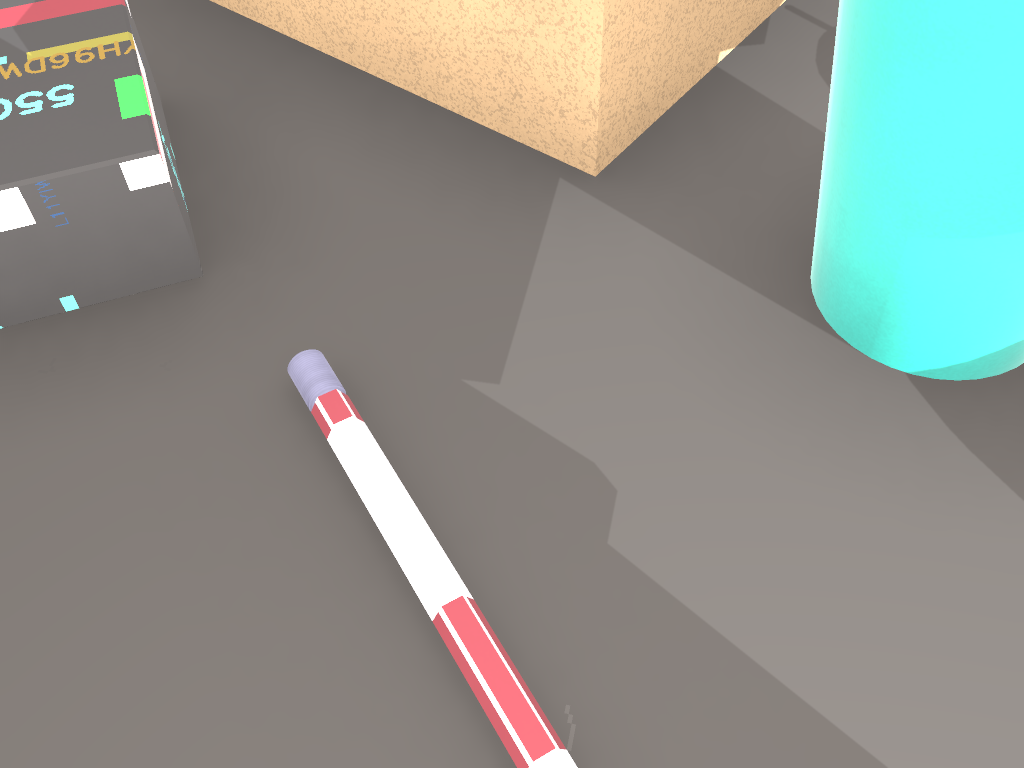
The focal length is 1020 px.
1. How far off is the spot at pixel 931,329 from whoever took this picture? A rough figure will do.
21 cm
2. What depth would a depth sensor at the camera report for the spot at pixel 65,245? A rough figure will do.
22 cm
3. Camera-to-spot at pixel 960,331 range? A rough figure will do.
20 cm
